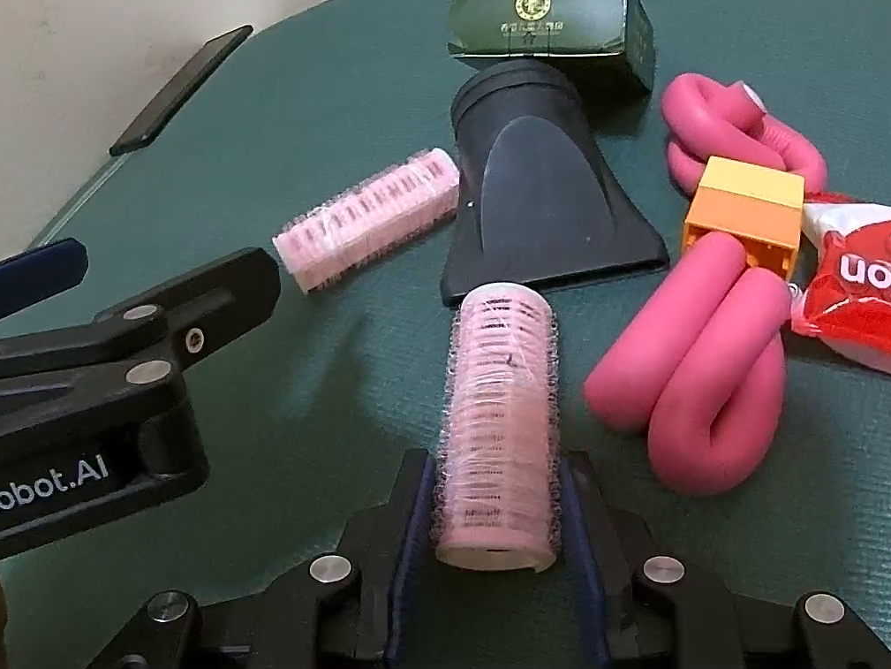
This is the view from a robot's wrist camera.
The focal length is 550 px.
- how wide is the pink hair roller at <502, 423>, more than 3 inches? Yes or no?
- no
- Where in the image do you see a black dryer nozzle, and how far from the camera (in inches)?
- <545, 185>, 6.4 inches
- Find an orange block. Give the pixel, then the depth in inches.
- <748, 211>, 5.3 inches
